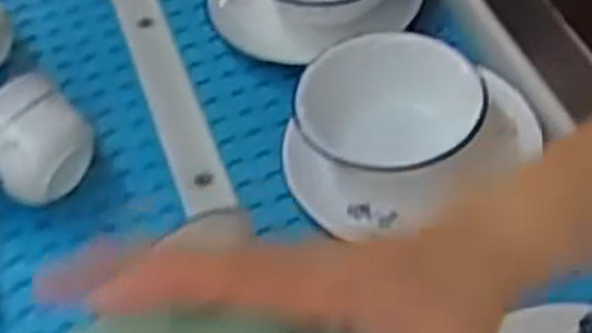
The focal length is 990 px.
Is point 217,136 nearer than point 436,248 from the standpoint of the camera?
No

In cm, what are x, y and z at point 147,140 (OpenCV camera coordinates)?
(-9.8, -1.8, 65.4)

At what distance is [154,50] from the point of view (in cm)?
71.3

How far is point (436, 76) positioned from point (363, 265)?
289 millimetres

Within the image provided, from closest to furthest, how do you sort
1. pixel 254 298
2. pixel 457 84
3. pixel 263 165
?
pixel 254 298
pixel 457 84
pixel 263 165

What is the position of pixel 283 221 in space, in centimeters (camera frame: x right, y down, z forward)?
(-0.8, 3.3, 60.2)

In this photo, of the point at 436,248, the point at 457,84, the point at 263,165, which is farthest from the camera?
the point at 263,165

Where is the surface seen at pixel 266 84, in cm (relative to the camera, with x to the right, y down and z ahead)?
(-2.0, -5.6, 67.7)

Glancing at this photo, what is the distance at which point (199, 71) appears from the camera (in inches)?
27.34

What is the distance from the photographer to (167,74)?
69.5cm

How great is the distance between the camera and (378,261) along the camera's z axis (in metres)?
0.33

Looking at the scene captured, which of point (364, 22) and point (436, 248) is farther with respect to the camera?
point (364, 22)

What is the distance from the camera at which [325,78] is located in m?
0.61

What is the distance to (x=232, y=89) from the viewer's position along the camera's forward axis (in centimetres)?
67.8

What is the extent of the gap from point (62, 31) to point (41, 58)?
27 mm

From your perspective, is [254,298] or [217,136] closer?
[254,298]

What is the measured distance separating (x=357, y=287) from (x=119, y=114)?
0.39 metres

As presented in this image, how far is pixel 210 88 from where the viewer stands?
26.83 inches

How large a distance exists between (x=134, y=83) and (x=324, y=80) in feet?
0.51

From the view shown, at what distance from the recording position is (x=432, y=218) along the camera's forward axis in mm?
595

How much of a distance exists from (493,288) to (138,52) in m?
0.42

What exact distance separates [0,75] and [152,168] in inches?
6.53

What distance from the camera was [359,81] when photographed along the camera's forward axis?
60.4 cm
